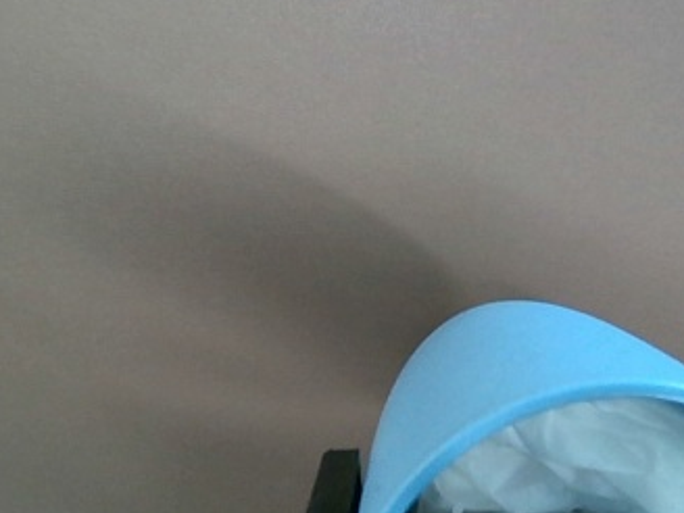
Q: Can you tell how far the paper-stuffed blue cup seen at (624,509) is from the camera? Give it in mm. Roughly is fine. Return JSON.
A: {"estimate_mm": 153}
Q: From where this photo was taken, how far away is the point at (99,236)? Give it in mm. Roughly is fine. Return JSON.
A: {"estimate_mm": 256}
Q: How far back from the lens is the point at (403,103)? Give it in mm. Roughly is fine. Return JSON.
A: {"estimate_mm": 241}
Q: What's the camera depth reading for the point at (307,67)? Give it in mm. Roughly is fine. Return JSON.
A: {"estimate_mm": 240}
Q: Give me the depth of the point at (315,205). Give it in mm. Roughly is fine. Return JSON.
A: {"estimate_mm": 250}
